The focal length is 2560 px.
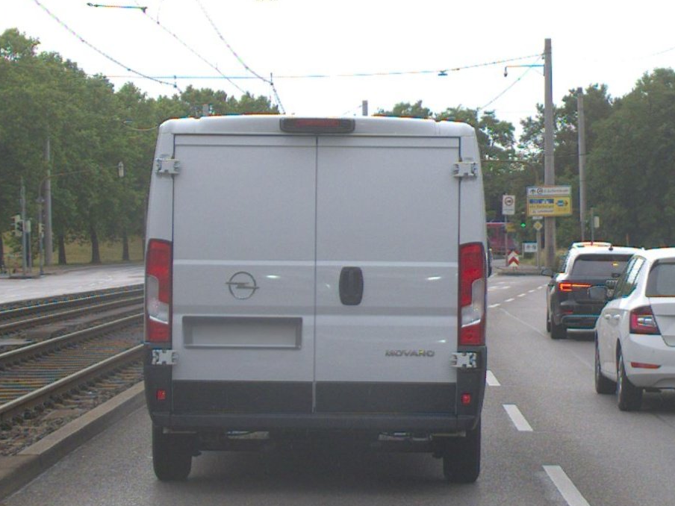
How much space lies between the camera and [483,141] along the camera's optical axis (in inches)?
564

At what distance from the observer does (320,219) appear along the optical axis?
14.3 metres

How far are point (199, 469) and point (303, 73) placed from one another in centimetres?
239

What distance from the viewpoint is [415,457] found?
15200 mm

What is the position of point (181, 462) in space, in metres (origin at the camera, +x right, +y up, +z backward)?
(-0.90, -1.20, -14.79)

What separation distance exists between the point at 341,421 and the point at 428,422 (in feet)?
1.62

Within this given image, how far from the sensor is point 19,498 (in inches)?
563

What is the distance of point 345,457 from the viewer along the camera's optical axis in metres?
15.2

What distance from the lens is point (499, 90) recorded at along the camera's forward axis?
1416 cm

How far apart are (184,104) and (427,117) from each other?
1.36 meters

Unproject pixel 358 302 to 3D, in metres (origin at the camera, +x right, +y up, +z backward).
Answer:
(0.12, -0.27, -14.27)

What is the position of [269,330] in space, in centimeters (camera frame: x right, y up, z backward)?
(-38, -43, -1425)

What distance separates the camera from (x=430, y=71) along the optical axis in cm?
1433

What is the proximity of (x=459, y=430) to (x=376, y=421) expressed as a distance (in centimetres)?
48

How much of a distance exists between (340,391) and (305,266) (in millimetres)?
717

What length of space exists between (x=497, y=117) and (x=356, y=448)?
2009 mm

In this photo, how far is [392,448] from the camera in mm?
14460

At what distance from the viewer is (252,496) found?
574 inches
